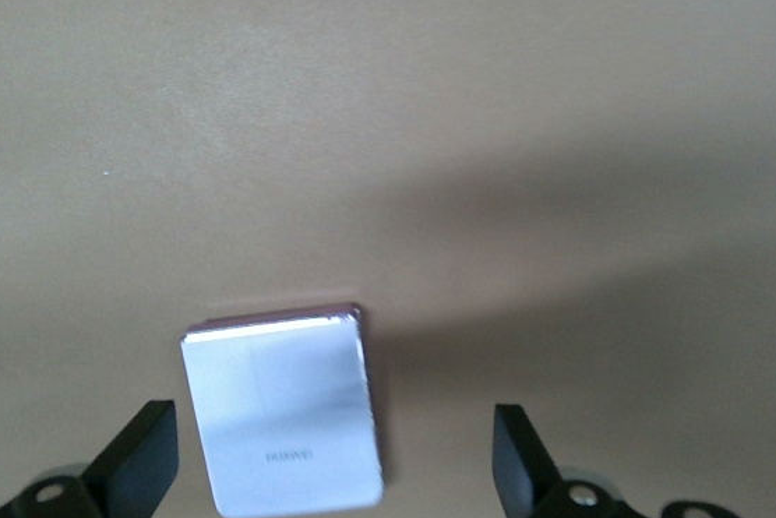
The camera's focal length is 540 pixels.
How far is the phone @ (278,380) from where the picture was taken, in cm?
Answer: 22.2 cm
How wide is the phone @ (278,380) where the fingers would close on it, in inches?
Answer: 2.9 in
